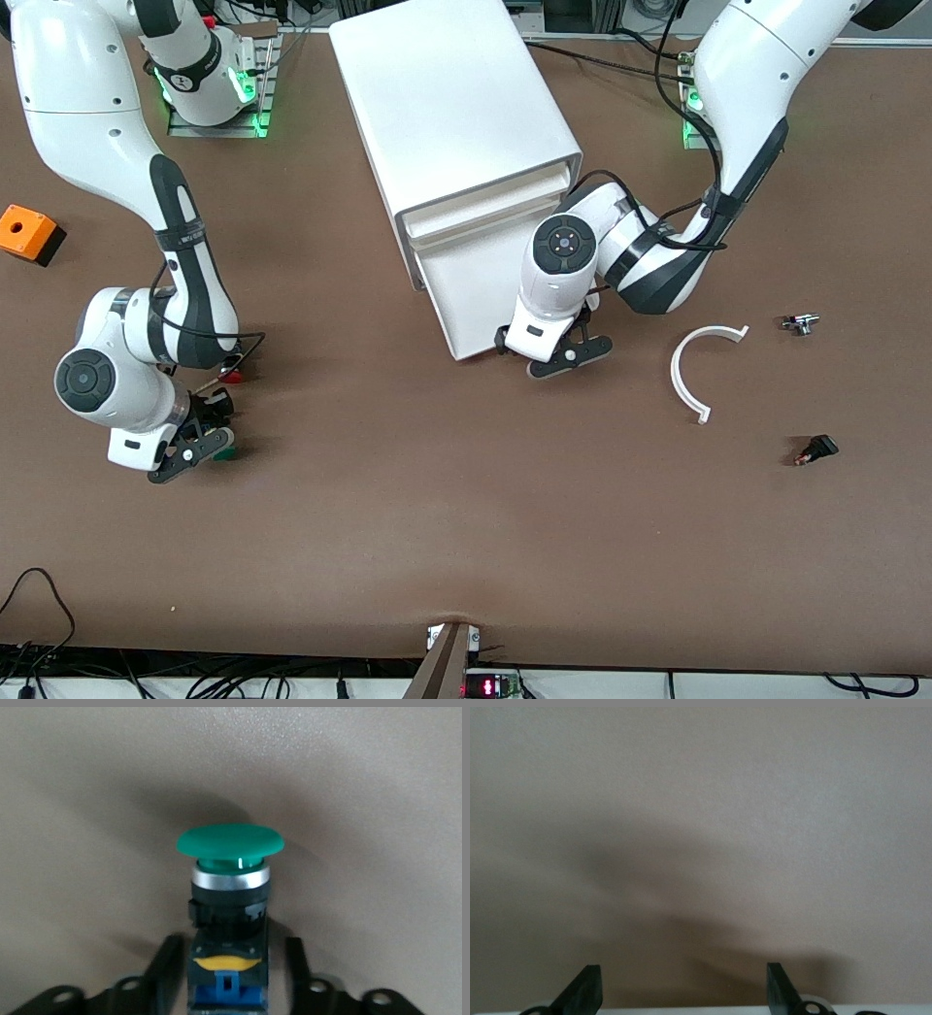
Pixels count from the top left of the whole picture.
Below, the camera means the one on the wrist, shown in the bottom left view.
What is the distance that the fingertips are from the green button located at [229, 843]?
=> 6.8 cm.
